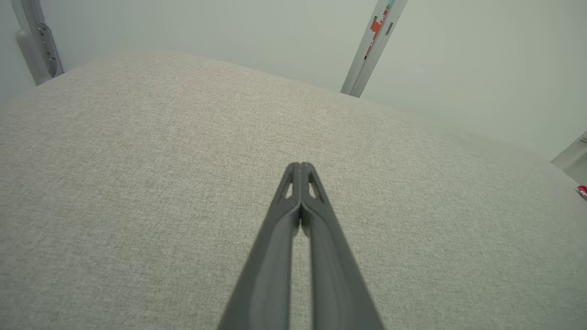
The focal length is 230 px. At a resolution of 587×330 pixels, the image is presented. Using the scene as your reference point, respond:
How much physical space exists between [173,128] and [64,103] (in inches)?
4.98

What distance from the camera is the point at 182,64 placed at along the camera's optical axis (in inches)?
14.77

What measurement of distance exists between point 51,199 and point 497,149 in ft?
2.23

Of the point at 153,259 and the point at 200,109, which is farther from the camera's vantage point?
the point at 200,109

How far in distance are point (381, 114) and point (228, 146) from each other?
11.90 inches

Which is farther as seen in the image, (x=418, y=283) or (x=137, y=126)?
(x=137, y=126)

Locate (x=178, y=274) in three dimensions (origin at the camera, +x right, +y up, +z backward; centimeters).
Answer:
(-7.7, -7.8, -14.7)

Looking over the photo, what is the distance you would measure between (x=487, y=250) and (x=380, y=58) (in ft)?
2.11

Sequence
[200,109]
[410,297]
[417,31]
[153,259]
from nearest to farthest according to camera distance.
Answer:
[153,259]
[410,297]
[200,109]
[417,31]

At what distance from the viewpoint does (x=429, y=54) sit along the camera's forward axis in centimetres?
69.7

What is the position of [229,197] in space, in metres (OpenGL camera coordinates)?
(-0.055, -0.035, -0.195)

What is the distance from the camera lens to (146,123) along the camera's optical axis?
23.6cm

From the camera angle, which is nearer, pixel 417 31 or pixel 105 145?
pixel 105 145

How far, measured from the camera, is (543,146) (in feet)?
2.94

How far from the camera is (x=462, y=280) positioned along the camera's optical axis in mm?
197

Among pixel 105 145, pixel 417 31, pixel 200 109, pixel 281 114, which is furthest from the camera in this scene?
pixel 417 31

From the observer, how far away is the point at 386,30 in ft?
2.17

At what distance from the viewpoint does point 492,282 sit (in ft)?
0.67

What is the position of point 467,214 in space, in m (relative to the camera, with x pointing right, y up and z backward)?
(0.206, -0.068, -0.258)

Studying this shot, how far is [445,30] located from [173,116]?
0.79 metres

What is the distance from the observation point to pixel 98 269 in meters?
0.14

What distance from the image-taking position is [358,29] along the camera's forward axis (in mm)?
662

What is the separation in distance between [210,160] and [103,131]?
0.11 meters
